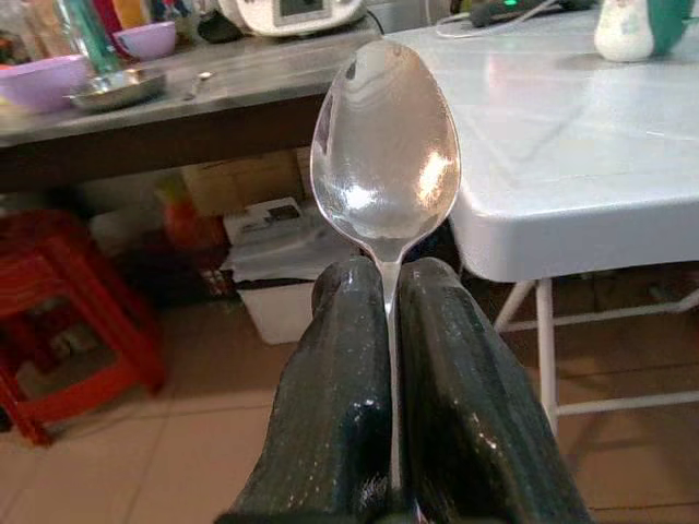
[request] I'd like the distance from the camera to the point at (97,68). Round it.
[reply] Roughly 95 centimeters
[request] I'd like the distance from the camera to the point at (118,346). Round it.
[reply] Roughly 104 centimeters
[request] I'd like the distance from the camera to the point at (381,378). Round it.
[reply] Roughly 6 centimeters
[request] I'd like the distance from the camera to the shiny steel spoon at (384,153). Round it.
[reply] Roughly 12 centimeters
